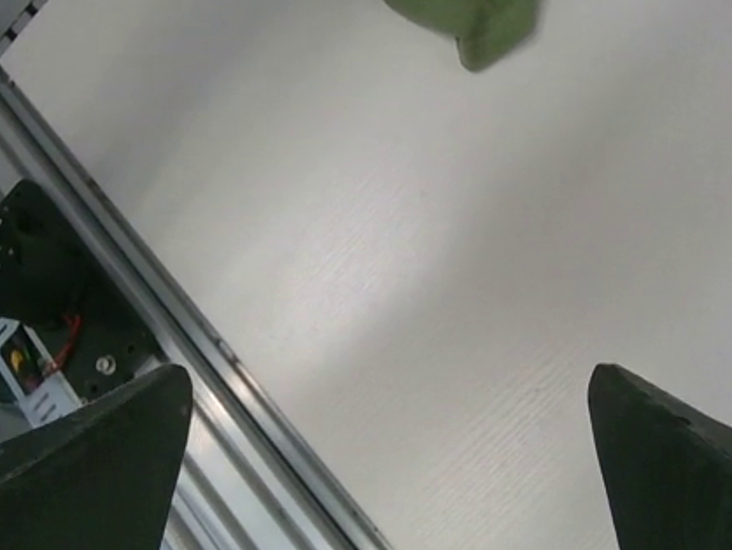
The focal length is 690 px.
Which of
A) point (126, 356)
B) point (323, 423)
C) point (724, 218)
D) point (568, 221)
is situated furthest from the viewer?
point (126, 356)

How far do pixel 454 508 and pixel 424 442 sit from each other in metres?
0.042

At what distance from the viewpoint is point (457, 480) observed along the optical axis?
1.309 ft

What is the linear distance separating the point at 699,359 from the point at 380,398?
18.7 centimetres

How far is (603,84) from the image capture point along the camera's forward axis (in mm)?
413

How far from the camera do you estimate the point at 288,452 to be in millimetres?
445

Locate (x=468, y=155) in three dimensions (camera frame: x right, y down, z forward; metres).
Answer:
(0.066, -0.077, 0.437)

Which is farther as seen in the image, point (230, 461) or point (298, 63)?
point (298, 63)

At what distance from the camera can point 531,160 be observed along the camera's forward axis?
421mm

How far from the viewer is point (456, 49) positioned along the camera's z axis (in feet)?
1.498

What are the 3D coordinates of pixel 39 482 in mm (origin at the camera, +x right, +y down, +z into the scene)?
(-41, 26, 89)

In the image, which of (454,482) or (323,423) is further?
(323,423)

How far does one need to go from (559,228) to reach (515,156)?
0.179 ft

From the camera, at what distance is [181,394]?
145mm

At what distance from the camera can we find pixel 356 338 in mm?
442

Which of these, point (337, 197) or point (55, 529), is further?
point (337, 197)

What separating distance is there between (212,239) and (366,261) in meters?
0.122

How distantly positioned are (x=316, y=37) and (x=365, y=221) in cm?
14.9

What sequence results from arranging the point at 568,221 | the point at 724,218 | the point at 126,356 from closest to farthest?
1. the point at 724,218
2. the point at 568,221
3. the point at 126,356

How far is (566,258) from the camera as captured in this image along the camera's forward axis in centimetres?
40.0

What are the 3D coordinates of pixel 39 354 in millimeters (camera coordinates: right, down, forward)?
(-247, 61, 532)

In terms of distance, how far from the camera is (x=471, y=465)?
0.397 meters

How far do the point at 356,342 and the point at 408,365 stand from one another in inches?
1.52
